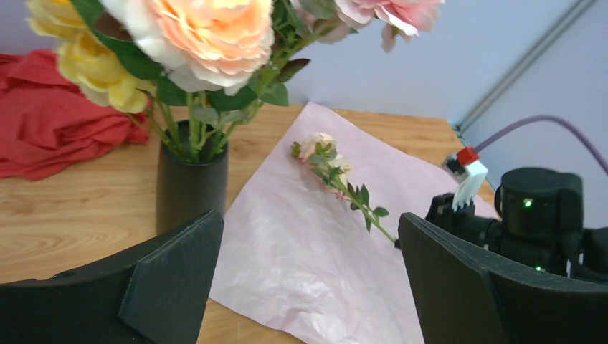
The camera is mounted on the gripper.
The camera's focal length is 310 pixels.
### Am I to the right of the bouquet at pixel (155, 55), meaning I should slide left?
Yes.

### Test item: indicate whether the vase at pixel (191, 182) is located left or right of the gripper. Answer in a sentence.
Measured against the claw, the vase at pixel (191, 182) lies left.

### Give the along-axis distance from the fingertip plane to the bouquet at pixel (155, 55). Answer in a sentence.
The approach-axis offset between the TCP and the bouquet at pixel (155, 55) is 38 millimeters.

